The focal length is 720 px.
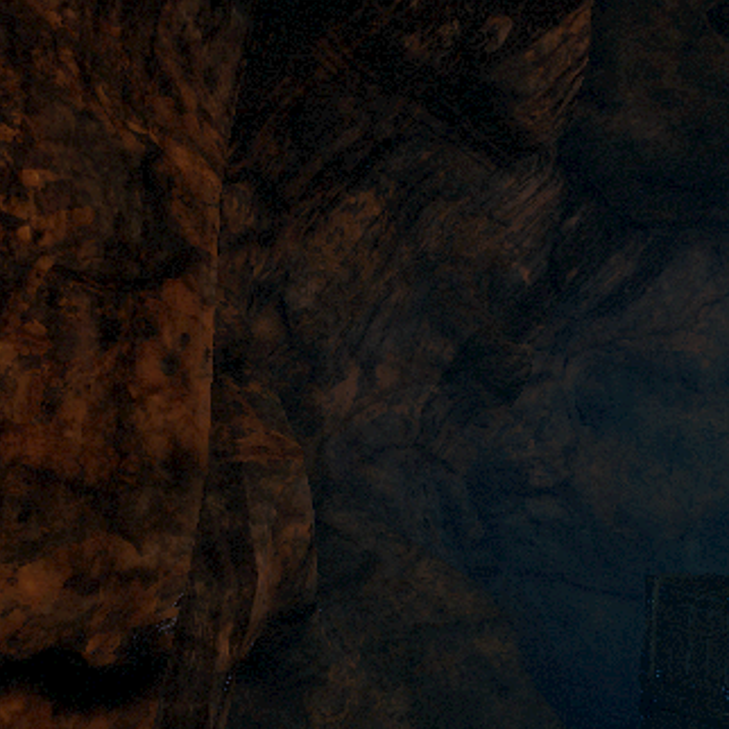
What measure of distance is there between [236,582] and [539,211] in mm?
4344

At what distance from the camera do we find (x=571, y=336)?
8.46m

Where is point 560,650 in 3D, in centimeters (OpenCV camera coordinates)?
(223, 326, 808)

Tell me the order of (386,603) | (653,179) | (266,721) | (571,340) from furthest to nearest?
1. (571,340)
2. (653,179)
3. (386,603)
4. (266,721)

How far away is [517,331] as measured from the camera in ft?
23.4

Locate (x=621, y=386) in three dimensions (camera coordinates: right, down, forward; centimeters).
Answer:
(330, 30, 929)

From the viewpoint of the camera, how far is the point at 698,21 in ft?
14.5

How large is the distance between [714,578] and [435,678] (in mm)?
2708

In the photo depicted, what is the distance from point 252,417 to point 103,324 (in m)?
1.75

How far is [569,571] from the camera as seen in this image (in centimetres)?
884

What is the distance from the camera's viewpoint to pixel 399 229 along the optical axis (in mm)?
5222

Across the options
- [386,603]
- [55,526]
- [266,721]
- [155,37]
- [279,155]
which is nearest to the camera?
[55,526]

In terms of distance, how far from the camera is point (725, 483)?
30.0 feet

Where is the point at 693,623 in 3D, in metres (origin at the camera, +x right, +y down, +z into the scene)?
(2.71, 2.14, 5.87)

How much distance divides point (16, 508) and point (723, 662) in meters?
5.76

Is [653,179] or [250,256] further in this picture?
[653,179]

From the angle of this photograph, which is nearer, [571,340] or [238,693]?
[238,693]

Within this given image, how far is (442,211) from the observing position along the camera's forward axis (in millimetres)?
5402

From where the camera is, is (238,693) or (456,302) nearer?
(238,693)

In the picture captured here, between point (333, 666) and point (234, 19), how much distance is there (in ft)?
12.4

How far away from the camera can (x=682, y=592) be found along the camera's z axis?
598cm

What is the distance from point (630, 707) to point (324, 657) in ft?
17.4

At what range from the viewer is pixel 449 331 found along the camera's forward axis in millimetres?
7110
